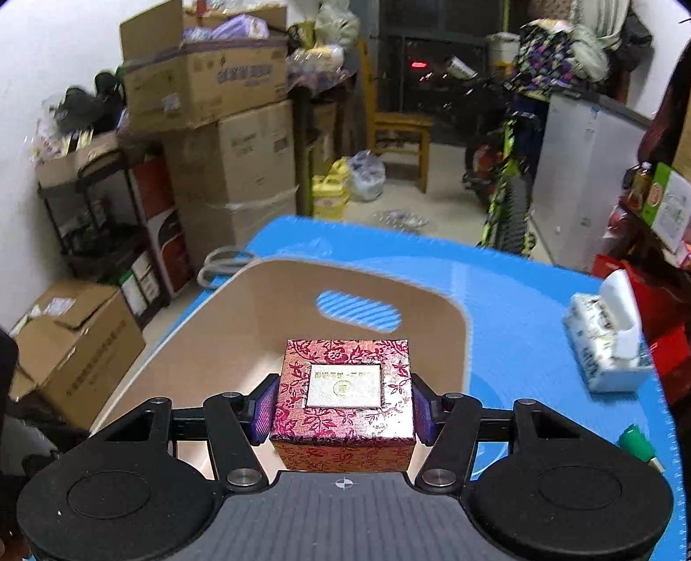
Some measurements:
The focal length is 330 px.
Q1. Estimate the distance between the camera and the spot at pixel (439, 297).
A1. 26.0 centimeters.

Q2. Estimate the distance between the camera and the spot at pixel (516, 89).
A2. 111.3 centimeters.

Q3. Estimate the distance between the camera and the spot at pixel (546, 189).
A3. 148.8 centimeters.

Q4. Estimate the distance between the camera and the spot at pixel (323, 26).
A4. 135.5 centimeters.

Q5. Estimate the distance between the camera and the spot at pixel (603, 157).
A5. 96.3 centimeters.

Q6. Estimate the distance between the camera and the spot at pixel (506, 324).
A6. 39.6 centimeters.

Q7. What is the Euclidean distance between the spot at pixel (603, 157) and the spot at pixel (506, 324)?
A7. 115.2 centimeters.

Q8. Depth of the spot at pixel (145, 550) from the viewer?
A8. 3.0 centimeters.

